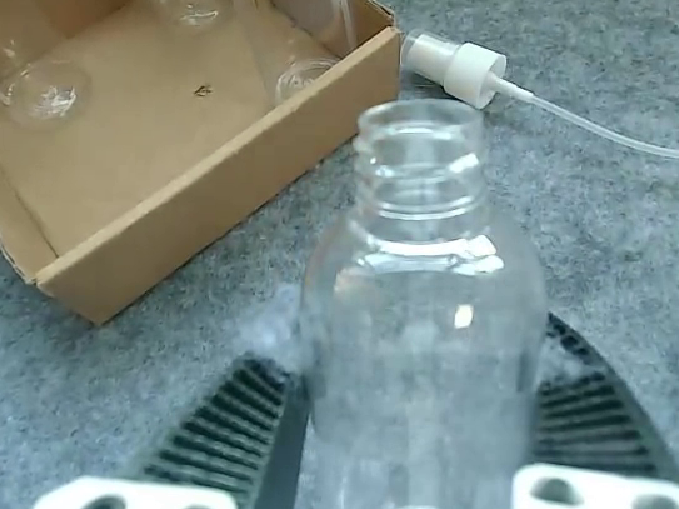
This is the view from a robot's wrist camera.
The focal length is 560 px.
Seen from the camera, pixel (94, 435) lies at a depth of 19.4 cm.
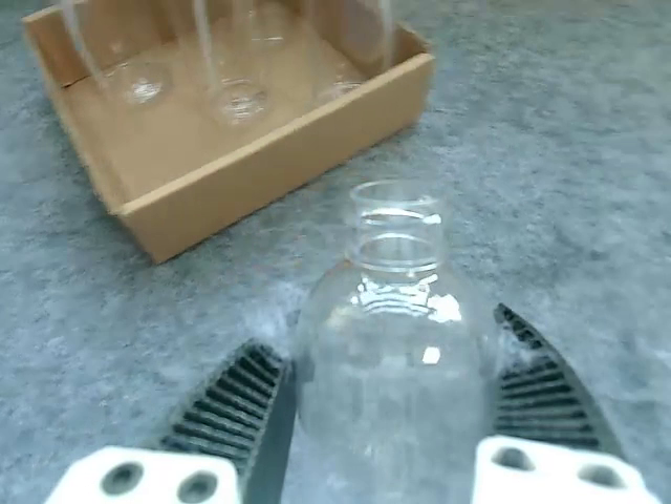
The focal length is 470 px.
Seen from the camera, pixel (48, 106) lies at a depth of 27.2 cm.
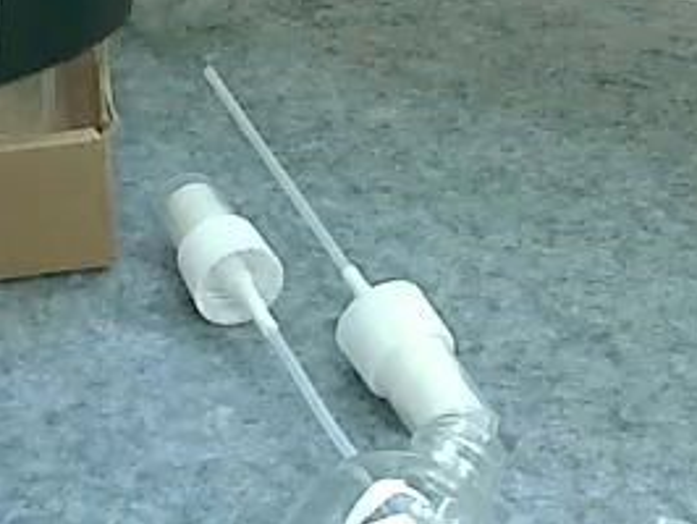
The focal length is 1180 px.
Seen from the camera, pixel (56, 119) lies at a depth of 36.1 cm.
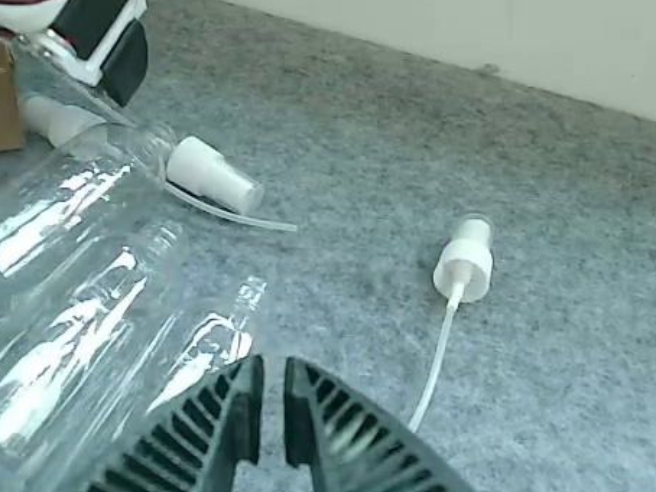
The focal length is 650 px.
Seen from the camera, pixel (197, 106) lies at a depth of 34.8 cm.
